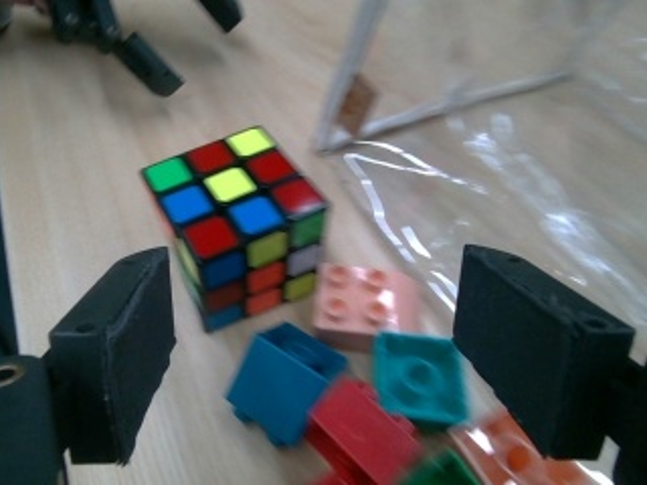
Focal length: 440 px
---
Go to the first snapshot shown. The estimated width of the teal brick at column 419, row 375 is 3.3cm.
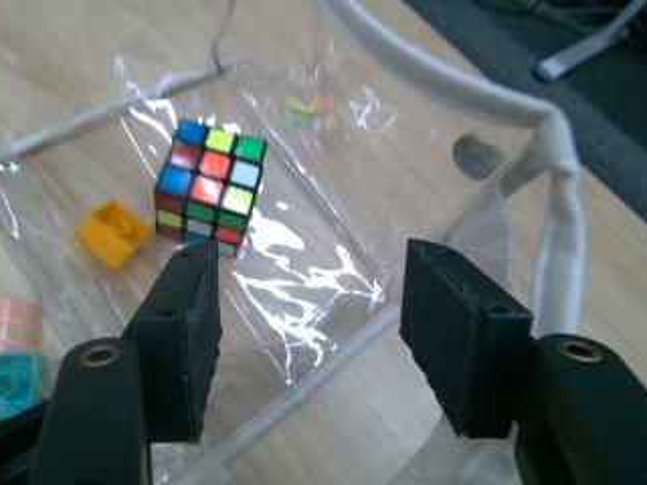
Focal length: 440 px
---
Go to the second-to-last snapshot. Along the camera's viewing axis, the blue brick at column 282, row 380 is 15.6cm out.
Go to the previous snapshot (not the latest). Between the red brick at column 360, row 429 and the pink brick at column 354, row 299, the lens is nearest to the red brick.
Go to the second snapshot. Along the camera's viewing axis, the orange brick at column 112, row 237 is 26.1cm out.
